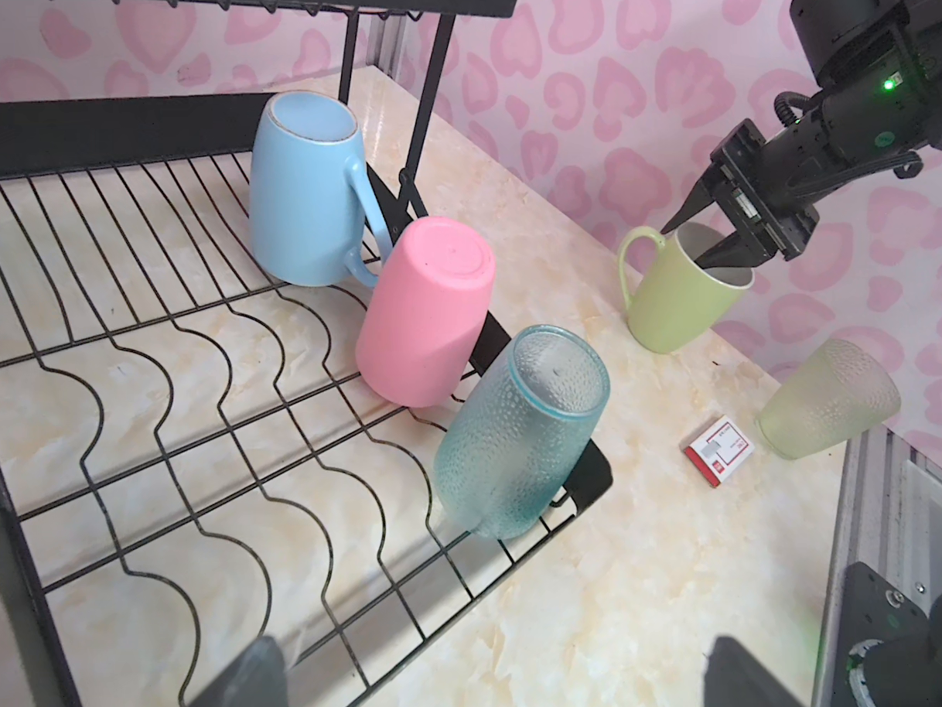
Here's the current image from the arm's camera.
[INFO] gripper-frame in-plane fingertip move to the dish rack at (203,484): Left 162 millimeters and down 98 millimeters
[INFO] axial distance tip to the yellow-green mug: 387 millimeters
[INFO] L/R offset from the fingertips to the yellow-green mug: Right 173 millimeters
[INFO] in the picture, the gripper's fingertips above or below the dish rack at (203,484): Below
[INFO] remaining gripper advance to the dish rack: 171 millimeters
